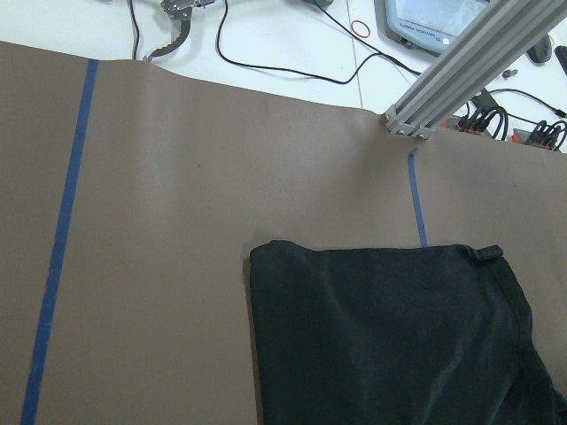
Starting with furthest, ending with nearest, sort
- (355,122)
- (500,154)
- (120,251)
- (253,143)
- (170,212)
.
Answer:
(500,154) > (355,122) > (253,143) > (170,212) > (120,251)

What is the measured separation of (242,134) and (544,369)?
0.444 m

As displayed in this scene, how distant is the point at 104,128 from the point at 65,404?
25.8 centimetres

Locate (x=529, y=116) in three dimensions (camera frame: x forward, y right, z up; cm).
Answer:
(86.9, 51.9, 20.9)

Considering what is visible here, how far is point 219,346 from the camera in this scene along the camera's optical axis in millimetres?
380

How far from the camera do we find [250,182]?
457 millimetres

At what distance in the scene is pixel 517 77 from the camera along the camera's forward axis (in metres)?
0.910

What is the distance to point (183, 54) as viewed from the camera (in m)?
0.629

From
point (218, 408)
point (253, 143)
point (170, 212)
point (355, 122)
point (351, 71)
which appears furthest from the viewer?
point (351, 71)

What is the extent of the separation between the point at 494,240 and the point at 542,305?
3.95 inches

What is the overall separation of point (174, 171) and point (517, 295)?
42.9 centimetres

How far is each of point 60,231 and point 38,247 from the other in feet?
0.073

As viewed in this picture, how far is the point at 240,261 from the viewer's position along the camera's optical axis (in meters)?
0.418

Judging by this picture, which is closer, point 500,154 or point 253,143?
point 253,143

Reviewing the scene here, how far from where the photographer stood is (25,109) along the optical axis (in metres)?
0.403

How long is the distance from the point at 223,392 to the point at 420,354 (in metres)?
0.208

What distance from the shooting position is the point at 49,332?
0.338 meters

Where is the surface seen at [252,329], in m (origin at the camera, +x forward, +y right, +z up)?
(0.396, -0.030, -0.111)

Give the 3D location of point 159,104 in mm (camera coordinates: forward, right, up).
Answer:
(455, -138, 122)

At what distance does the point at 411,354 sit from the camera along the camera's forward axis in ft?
1.409

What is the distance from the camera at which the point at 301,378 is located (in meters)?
0.385

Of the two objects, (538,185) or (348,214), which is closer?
(348,214)

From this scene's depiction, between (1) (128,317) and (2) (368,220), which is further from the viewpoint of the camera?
(2) (368,220)
